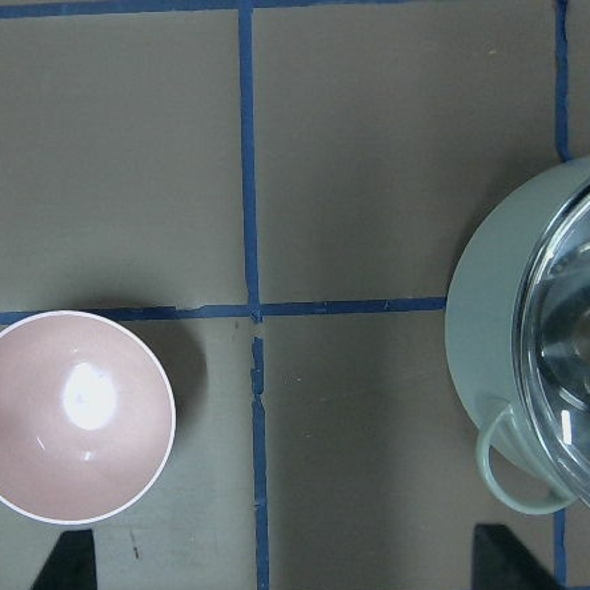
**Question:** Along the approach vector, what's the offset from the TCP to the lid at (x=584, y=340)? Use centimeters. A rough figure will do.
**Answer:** 24 cm

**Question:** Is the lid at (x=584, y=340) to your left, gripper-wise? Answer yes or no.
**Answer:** no

